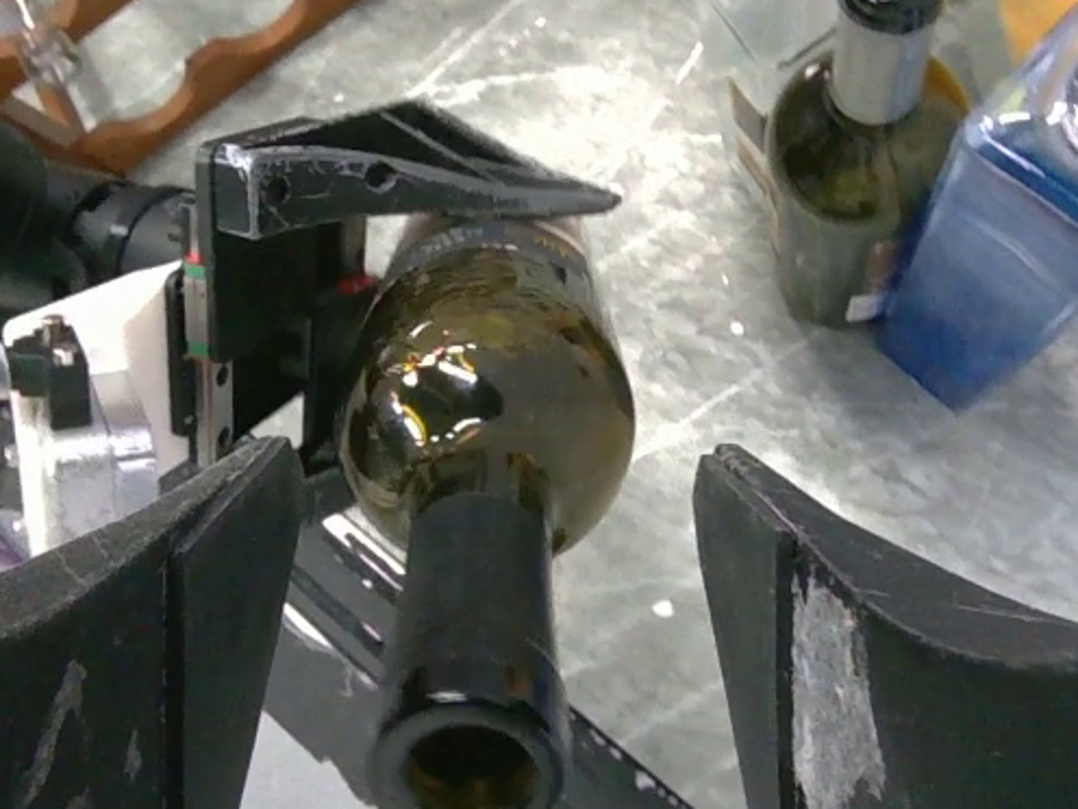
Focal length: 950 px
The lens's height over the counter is 20.9 in.
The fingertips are 15.3 in off the counter.
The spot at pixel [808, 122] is 7.8 in above the counter.
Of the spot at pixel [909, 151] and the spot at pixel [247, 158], the spot at pixel [247, 158] is higher.
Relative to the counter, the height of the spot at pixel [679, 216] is 0.0 in.
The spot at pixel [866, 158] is 8.0 in above the counter.
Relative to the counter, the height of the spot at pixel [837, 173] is 7.6 in.
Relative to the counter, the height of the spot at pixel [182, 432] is 11.9 in.
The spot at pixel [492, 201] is 11.0 in above the counter.
